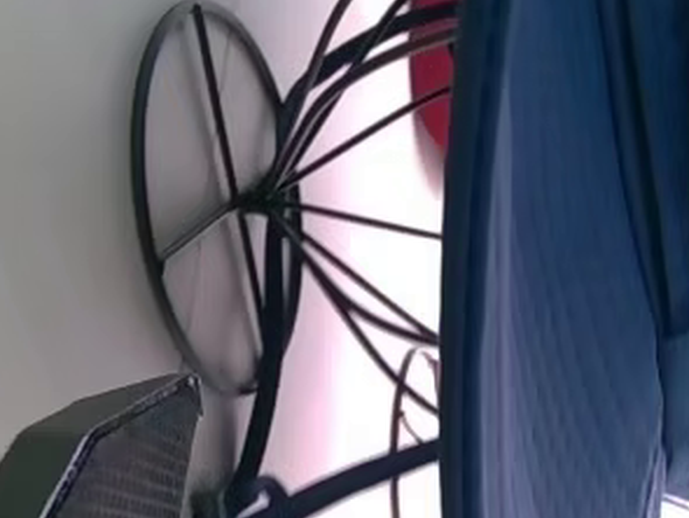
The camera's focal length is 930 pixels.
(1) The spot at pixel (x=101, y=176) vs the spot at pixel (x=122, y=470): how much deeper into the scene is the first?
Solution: By about 12.0 cm.
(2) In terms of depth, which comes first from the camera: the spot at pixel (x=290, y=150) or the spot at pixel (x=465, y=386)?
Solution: That would be the spot at pixel (x=465, y=386).
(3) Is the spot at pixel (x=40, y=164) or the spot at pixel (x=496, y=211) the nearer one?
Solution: The spot at pixel (x=496, y=211) is the nearer one.
